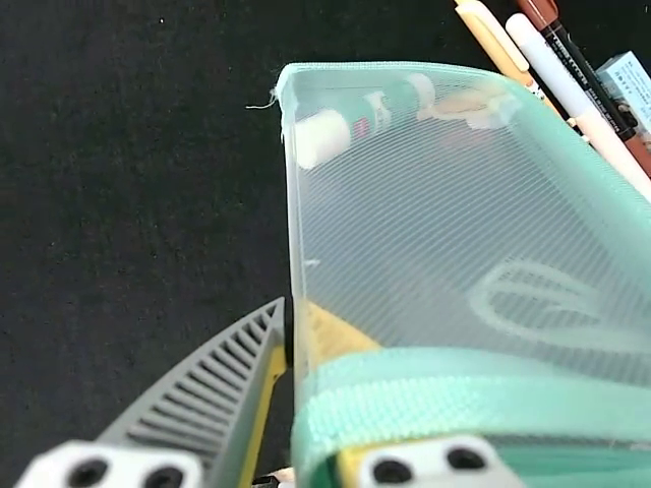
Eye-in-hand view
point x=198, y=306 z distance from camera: 27.4 centimeters.
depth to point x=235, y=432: 8.7 centimeters.
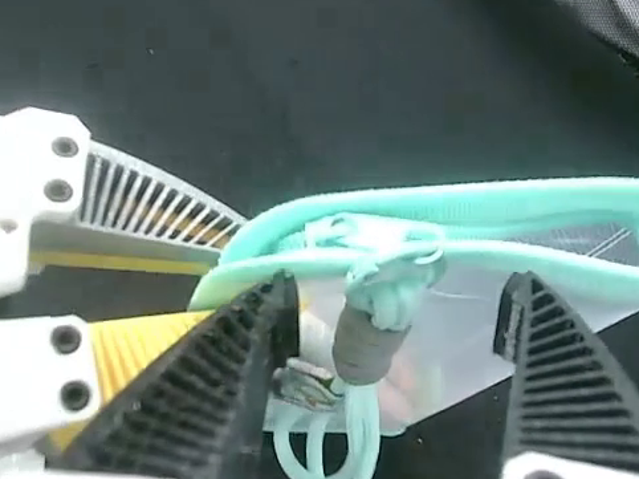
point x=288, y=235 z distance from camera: 13.7 centimeters.
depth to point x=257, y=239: 13.6 centimeters.
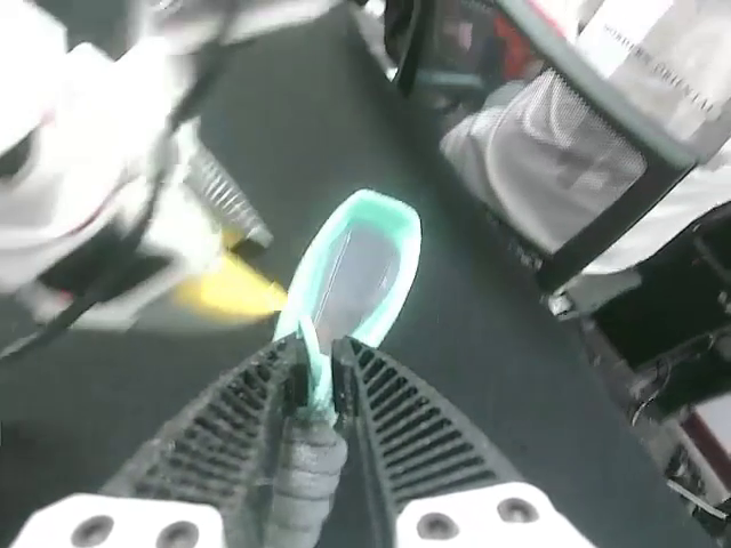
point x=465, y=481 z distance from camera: 8.5 centimeters.
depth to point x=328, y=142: 55.2 centimeters.
